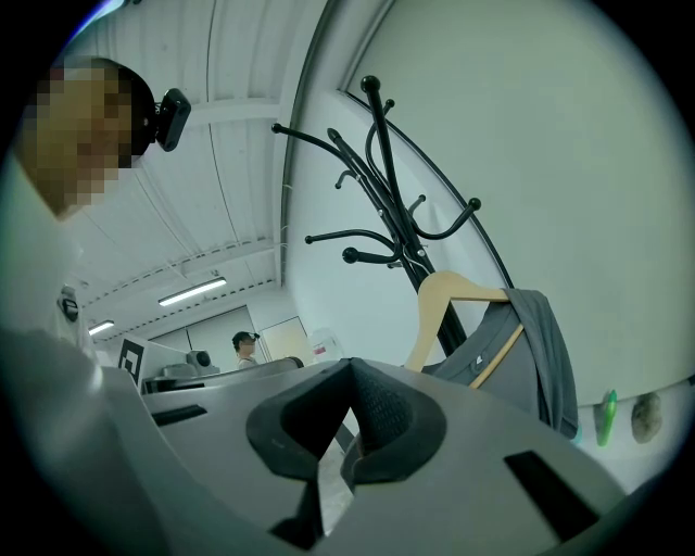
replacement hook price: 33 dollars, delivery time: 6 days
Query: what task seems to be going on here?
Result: handling clothes on a hanger by a rack
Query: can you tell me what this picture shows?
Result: it's a wide-angle view from a gripper in a white room, with a black coat rack, a grey garment on a wooden hanger, and a couple of people off to the left.
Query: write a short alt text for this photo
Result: a fisheye view past a gripper of a dark stand with curved hooks and a grey garment on a hanger.
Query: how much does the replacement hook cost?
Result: 33 dollars
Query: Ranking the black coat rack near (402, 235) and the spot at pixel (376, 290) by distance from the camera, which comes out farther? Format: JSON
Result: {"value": "spot at pixel (376, 290)"}
